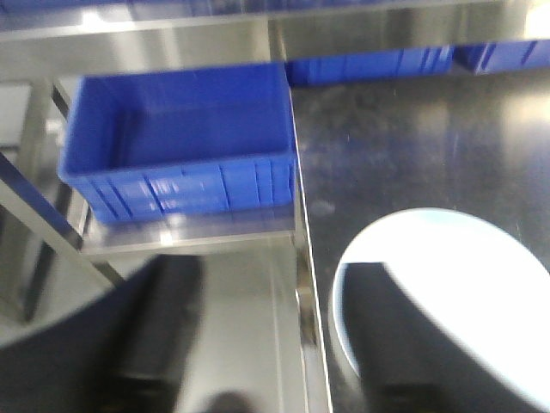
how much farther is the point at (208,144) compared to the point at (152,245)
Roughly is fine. The gap is 153 mm.
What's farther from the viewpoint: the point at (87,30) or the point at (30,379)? The farther one is the point at (87,30).
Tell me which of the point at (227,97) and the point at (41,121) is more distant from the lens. That's the point at (41,121).
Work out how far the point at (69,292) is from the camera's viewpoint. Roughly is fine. 1219 mm from the camera.
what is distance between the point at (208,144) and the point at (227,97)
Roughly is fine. Roughly 148 mm.
